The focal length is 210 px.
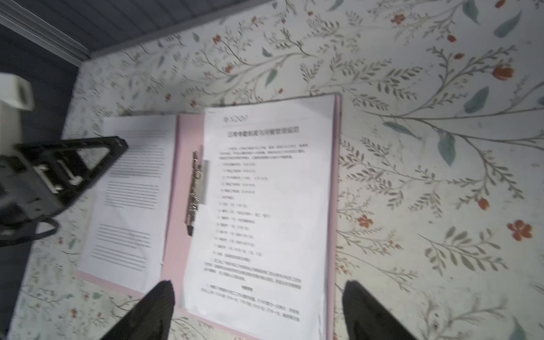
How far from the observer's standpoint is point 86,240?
43.1 centimetres

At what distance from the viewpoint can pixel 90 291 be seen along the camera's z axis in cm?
39.9

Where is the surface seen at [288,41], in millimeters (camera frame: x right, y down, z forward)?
(25, -193, 344)

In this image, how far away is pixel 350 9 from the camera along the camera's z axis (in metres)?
0.32

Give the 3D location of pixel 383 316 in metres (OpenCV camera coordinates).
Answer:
(0.037, 0.046, 0.074)

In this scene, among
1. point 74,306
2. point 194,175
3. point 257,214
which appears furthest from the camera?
point 74,306

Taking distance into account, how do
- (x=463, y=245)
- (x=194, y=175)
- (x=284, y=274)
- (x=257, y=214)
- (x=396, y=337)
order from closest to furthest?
1. (x=396, y=337)
2. (x=463, y=245)
3. (x=284, y=274)
4. (x=257, y=214)
5. (x=194, y=175)

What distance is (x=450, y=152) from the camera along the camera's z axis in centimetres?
24.0

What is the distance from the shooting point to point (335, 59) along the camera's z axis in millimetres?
308

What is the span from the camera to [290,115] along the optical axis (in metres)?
0.31

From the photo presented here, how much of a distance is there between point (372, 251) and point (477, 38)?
9.87 inches

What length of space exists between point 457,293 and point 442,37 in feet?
0.87

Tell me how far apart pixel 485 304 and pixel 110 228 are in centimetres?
55.9

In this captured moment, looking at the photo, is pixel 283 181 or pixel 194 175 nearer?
pixel 283 181

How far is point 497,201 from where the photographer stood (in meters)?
0.22

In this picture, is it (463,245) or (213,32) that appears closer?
(463,245)

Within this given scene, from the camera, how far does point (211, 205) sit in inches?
12.93

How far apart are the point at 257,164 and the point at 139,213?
25.6cm

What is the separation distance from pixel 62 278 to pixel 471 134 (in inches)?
29.45

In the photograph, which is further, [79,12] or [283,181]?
[79,12]

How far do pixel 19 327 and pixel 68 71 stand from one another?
64.6 cm

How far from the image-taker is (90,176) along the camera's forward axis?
8.18 inches

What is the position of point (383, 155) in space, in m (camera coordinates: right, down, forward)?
(0.132, -0.016, 0.263)
